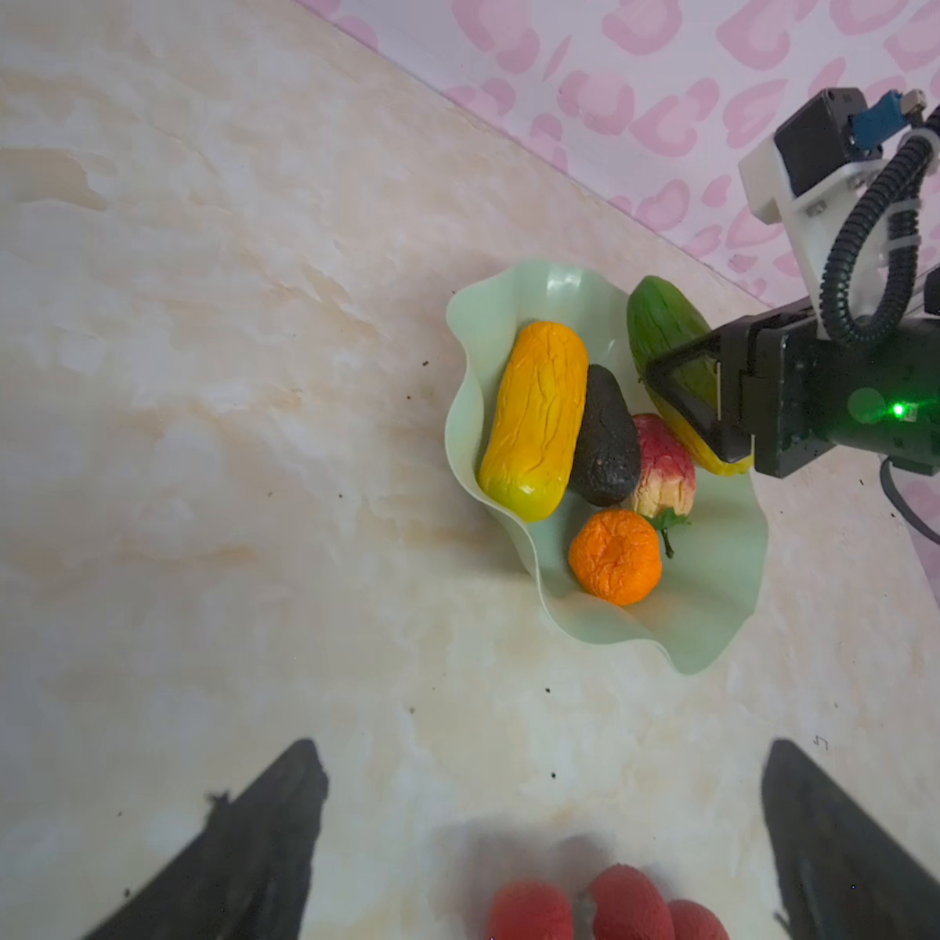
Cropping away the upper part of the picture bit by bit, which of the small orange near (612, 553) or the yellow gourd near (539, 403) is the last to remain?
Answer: The small orange
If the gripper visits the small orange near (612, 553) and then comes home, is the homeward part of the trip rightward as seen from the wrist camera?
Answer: No
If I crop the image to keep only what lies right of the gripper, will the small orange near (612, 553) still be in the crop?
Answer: Yes
